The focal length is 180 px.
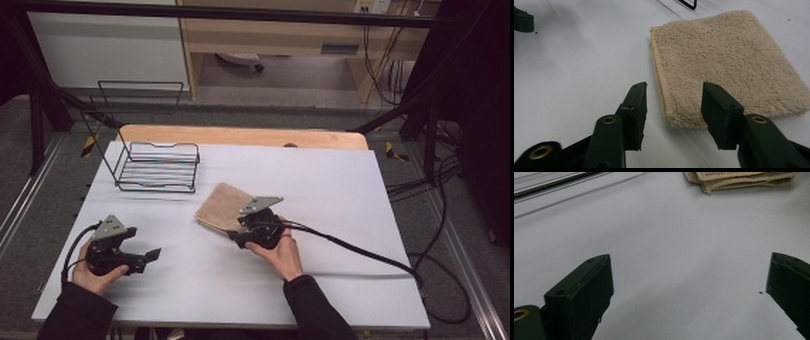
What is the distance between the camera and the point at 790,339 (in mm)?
118

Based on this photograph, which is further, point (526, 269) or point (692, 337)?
point (526, 269)

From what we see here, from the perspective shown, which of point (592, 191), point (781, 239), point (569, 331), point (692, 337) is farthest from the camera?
point (592, 191)

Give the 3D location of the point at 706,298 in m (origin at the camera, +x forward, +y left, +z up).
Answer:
(0.131, -0.032, -0.031)

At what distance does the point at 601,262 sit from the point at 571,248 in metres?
0.081

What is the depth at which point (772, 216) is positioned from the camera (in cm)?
18.3

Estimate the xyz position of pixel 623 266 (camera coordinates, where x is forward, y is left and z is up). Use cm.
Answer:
(14.2, 3.0, -0.8)

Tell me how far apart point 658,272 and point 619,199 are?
9.0 cm

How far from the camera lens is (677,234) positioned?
6.42 inches

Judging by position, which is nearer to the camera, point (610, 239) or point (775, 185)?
point (610, 239)

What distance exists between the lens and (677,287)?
0.135m

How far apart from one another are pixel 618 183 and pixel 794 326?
0.203m

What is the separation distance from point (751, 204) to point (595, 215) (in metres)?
0.160

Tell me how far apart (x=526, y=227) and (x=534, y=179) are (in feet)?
0.222

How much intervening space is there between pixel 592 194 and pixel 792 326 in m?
0.205

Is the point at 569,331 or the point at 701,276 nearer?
the point at 569,331

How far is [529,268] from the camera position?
0.138 meters

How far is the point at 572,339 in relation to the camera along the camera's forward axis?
0.211 ft

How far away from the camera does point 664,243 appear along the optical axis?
0.156m

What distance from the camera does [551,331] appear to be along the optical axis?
6.3 centimetres

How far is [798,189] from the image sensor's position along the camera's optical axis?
21.2cm

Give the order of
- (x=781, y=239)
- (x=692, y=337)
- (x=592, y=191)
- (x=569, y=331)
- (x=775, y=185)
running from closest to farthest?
(x=569, y=331) → (x=692, y=337) → (x=781, y=239) → (x=592, y=191) → (x=775, y=185)

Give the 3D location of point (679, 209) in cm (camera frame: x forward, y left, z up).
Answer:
(18.0, -1.8, 4.6)
